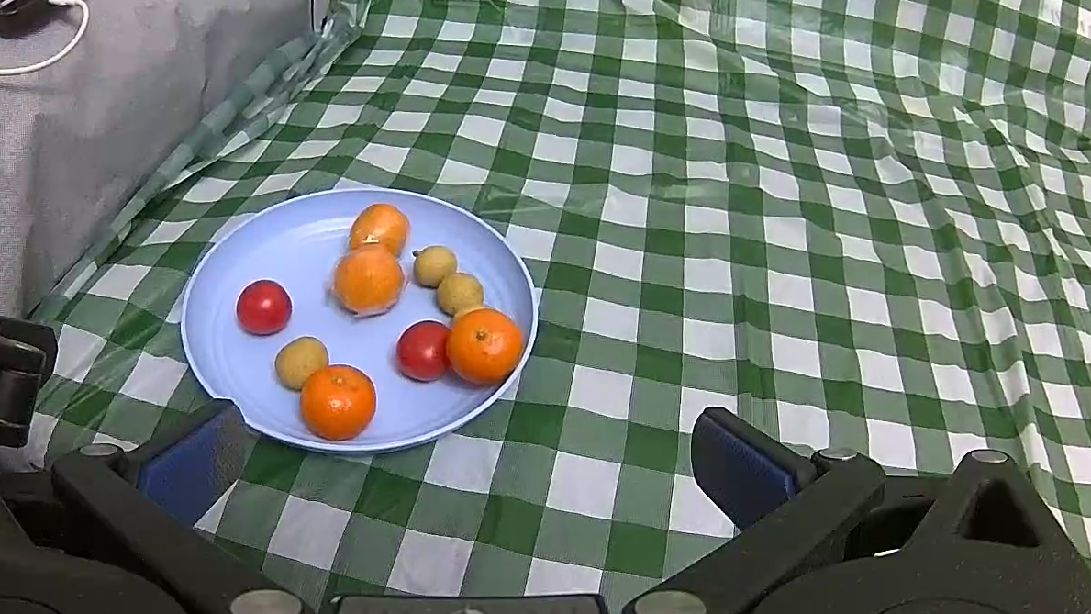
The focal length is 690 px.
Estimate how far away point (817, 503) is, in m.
0.073
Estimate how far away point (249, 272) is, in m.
0.400
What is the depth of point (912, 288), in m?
0.423
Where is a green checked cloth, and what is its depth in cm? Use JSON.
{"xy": [804, 24], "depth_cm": 62.4}
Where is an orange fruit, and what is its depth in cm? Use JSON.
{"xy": [335, 401], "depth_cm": 31.6}
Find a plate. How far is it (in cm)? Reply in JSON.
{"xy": [294, 243], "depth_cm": 42.2}
